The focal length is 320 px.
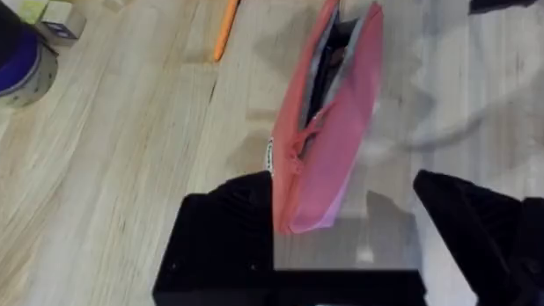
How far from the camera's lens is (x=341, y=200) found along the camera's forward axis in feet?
1.073

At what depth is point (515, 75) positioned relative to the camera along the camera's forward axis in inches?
14.12

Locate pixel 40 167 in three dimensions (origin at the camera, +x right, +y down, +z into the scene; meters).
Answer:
(-0.255, 0.016, 0.354)

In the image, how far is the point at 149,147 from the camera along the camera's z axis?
0.354 m

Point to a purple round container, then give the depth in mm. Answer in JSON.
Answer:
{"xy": [18, 67], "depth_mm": 345}

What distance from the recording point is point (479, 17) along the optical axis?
1.253 feet

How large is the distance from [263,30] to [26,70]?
10.58 inches

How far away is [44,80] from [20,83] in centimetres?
2.5

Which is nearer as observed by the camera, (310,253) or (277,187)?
(277,187)

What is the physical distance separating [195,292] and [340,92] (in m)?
0.209

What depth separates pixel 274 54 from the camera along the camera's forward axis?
0.380 m

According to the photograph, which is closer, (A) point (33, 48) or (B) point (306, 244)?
(B) point (306, 244)

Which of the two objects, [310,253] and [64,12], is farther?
[64,12]

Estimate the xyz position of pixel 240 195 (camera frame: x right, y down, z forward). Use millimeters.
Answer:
(-13, 18, 138)

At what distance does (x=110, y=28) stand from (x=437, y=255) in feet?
1.483

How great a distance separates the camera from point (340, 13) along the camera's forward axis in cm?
39.1

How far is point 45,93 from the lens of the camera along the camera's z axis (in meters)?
0.380

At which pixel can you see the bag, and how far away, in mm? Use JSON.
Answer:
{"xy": [334, 149], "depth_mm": 272}

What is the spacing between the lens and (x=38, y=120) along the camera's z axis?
371 mm
